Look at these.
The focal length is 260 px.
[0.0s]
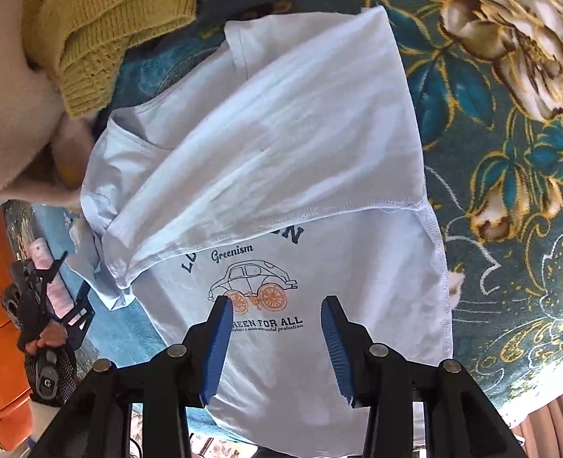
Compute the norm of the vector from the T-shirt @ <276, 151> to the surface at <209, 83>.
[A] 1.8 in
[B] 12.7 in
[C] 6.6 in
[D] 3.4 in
[D] 3.4 in
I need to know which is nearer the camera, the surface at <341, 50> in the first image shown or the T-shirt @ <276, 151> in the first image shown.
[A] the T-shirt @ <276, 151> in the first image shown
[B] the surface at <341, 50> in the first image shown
[B] the surface at <341, 50> in the first image shown
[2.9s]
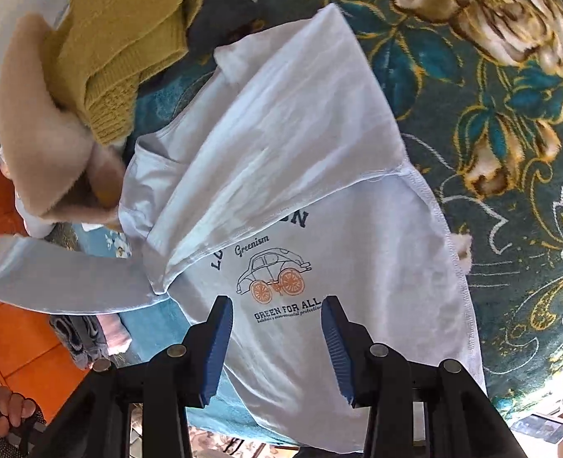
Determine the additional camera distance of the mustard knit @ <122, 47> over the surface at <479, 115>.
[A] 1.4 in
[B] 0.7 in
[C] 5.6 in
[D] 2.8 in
[A] 1.4 in
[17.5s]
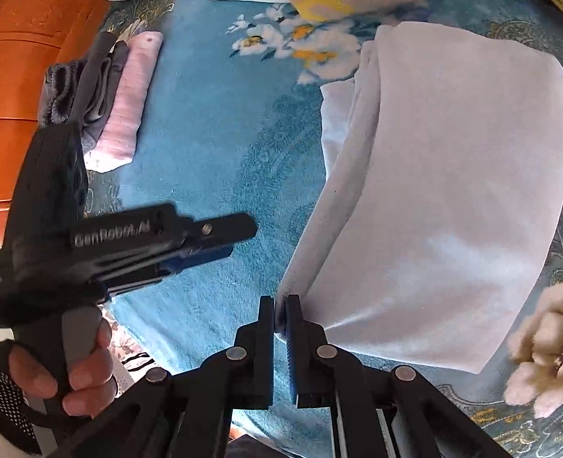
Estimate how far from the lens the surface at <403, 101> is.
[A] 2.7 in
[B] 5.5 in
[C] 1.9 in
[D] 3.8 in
[B] 5.5 in
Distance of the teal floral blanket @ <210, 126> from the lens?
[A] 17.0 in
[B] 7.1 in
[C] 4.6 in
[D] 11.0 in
[D] 11.0 in
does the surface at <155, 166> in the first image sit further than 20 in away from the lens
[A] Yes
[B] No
[B] No
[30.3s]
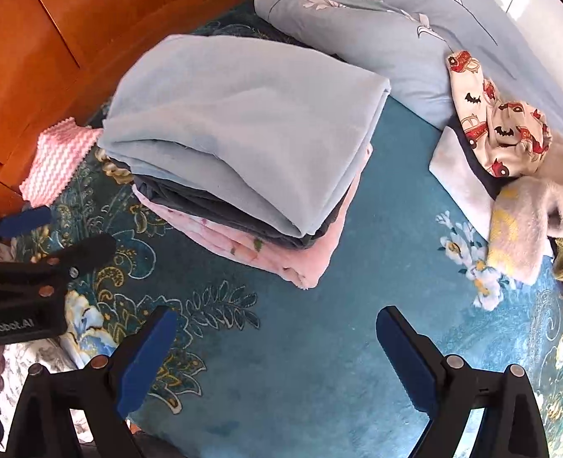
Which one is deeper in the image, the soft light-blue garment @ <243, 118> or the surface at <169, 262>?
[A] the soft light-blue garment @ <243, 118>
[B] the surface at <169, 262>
[B] the surface at <169, 262>
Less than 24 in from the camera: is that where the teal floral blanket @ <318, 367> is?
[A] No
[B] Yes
[B] Yes
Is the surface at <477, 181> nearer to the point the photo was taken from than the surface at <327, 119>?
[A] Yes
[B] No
[B] No
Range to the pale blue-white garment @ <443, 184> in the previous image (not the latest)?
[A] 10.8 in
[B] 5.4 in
[B] 5.4 in
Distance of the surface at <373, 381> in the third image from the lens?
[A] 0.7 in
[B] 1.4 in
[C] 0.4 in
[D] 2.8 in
[D] 2.8 in
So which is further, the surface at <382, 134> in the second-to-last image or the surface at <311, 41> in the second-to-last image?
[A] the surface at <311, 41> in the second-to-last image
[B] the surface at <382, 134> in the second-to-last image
[A] the surface at <311, 41> in the second-to-last image
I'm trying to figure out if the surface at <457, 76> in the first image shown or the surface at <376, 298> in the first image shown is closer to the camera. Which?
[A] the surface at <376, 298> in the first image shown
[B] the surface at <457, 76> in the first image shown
[B] the surface at <457, 76> in the first image shown
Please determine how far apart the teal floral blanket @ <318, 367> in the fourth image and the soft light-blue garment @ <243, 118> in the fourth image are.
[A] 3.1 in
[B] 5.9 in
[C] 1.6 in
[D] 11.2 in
[D] 11.2 in
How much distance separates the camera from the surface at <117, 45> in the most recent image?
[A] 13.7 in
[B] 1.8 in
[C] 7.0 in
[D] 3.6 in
[A] 13.7 in
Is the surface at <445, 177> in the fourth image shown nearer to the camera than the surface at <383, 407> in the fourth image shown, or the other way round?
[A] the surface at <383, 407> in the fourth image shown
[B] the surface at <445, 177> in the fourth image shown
[A] the surface at <383, 407> in the fourth image shown
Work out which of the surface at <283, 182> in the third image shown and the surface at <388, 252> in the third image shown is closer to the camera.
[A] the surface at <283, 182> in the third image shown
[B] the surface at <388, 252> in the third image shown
[B] the surface at <388, 252> in the third image shown
